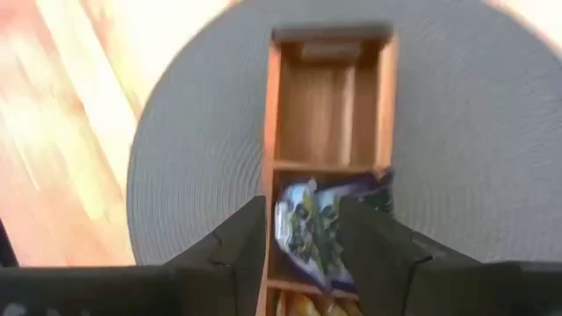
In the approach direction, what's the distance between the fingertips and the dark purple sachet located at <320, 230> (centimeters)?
4.2 centimeters
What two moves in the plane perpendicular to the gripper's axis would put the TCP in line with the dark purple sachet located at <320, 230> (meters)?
0.014 meters to the right; 0.039 meters down
